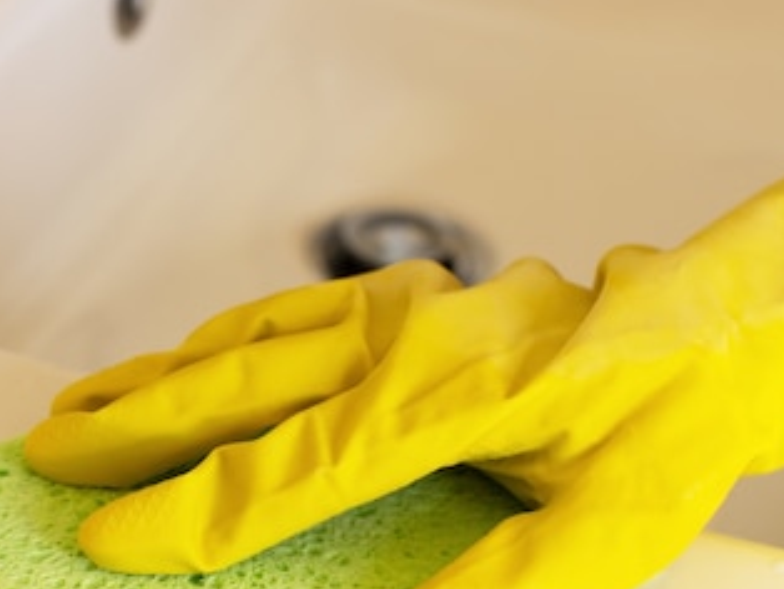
Prompt: Say the depth of the sink drain at (x=400, y=243). In m, please. Number only.
Response: 0.856

